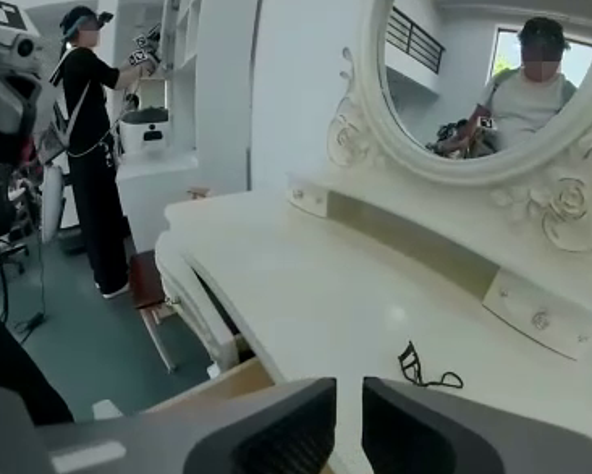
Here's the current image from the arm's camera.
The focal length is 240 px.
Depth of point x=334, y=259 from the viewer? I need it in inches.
17.6 inches
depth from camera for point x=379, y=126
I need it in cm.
53.9 centimeters
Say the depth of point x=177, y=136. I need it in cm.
167.6 centimeters
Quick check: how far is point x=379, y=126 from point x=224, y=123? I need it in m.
0.895 meters
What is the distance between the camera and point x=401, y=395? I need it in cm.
7.2 centimeters
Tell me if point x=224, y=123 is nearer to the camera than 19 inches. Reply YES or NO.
NO
